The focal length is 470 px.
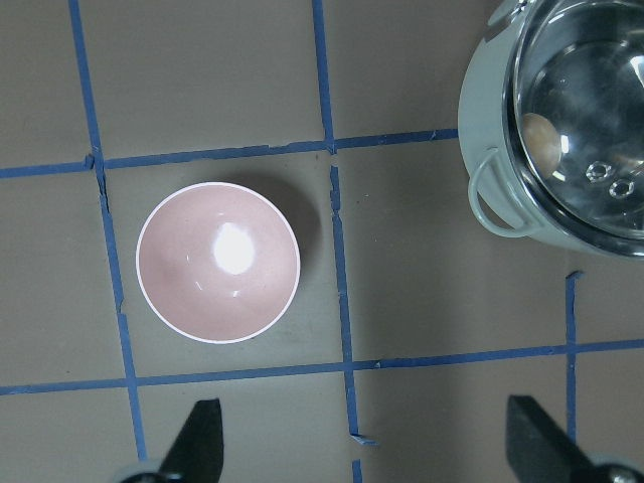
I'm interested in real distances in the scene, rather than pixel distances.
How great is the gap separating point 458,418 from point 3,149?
0.559m

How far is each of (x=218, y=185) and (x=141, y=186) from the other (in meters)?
0.119

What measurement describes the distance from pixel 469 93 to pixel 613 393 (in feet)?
1.192

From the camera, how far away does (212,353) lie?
1.668 ft

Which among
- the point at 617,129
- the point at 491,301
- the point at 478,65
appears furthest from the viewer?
the point at 491,301

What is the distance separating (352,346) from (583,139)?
0.997 feet

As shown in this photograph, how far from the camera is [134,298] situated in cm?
50.1

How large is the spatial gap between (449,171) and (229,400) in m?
0.341

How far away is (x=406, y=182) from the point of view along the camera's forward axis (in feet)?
1.562

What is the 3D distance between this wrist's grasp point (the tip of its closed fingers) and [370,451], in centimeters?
40.4

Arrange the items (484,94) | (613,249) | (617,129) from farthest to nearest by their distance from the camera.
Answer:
(617,129) > (484,94) > (613,249)

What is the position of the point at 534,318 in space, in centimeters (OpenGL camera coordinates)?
(22.3, -8.0, -49.5)

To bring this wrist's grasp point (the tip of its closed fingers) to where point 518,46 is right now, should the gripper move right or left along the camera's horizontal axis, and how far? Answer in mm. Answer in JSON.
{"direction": "right", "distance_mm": 125}

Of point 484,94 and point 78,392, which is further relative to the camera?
point 78,392

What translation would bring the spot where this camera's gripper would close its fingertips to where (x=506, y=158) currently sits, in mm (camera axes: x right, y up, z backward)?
(121, 120, -183)

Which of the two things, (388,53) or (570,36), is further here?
(388,53)

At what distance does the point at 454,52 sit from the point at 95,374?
508mm

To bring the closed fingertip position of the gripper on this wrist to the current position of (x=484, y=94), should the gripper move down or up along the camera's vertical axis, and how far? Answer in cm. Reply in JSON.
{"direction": "up", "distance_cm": 17.6}

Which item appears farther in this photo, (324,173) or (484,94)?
(324,173)

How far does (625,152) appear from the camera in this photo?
43.0 cm

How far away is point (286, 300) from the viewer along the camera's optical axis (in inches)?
16.91

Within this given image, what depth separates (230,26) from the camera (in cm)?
45.6

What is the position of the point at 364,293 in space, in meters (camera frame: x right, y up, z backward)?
(0.043, -0.053, -0.495)

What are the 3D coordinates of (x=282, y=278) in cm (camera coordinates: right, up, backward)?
(-4.2, -3.4, -45.8)

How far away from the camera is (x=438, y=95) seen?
1.516 feet

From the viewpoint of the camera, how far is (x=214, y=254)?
19.07 inches

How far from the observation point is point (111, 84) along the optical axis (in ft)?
1.530
